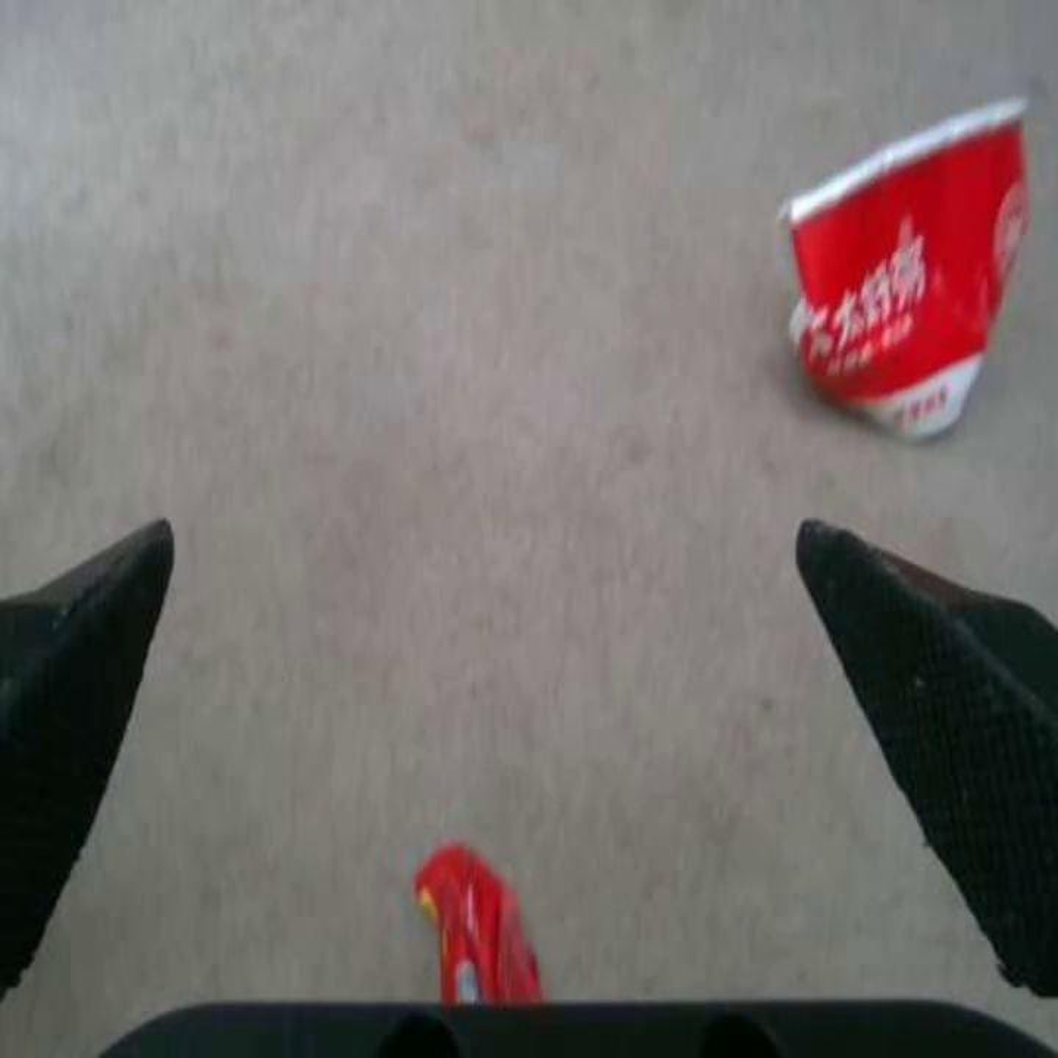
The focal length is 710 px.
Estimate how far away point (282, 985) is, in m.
0.241
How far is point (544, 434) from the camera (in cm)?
35.1
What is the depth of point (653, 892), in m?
0.269
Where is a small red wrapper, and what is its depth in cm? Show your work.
Position in the image: (475, 933)
Endpoints: (439, 938), (520, 917)
Span in pixels = sqrt((520 - 439)^2 + (938 - 917)^2) = 84 px
Real span ≈ 3.0 cm
Depth = focal length * real span / span in pixels = 710 * 3.0 / 84 = 25.4 cm
